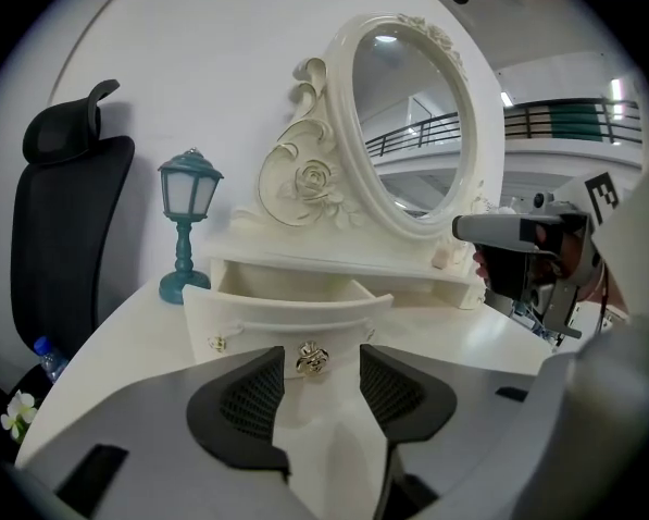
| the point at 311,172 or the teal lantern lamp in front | The teal lantern lamp |
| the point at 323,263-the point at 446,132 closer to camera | The point at 323,263 |
